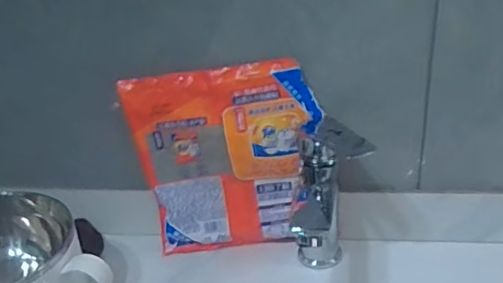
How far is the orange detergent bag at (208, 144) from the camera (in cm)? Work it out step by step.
Opposite edges: (133, 140), (323, 114)
Real span ≈ 20.4 cm
Span in pixels = √((323 - 133)² + (140 - 114)²) = 192 px
Focal length ≈ 530 px
Depth = focal length · real span / span in pixels = 530 · 20.4 / 192 = 56.3 cm
